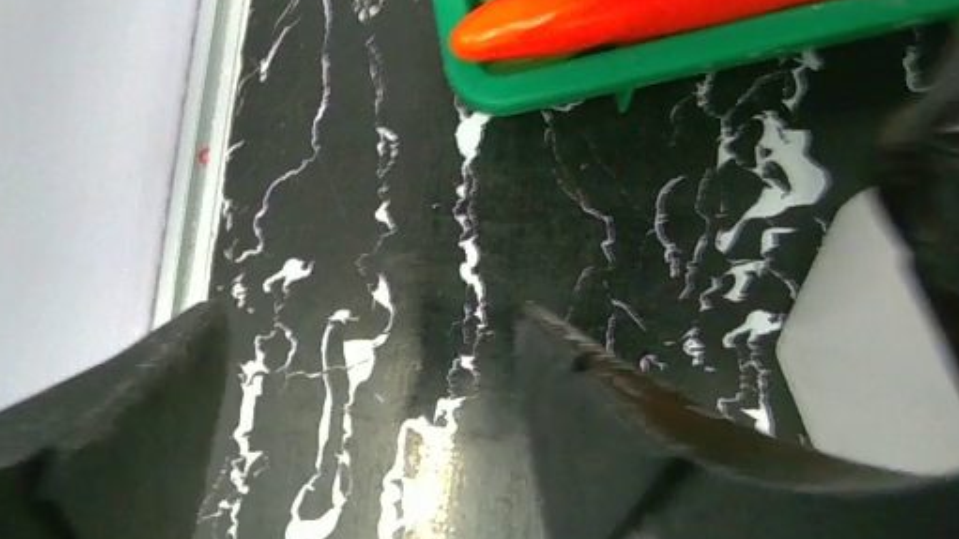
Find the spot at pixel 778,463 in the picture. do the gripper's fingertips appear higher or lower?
The gripper's fingertips are higher in the picture.
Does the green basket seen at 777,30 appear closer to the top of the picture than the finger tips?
Yes.
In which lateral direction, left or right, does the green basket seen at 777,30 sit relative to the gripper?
The answer is right.
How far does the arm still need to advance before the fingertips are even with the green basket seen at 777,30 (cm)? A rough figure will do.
12 cm or so.
